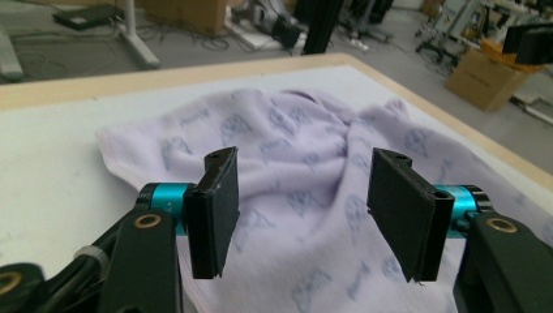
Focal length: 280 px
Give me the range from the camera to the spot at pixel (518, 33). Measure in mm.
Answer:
232 mm
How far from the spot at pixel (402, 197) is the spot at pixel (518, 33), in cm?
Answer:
24.8 cm
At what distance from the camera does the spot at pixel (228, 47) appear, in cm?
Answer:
201.6 cm
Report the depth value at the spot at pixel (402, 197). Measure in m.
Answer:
0.082 m
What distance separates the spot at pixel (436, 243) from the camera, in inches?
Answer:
2.8 in
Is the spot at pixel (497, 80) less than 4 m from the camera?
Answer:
yes
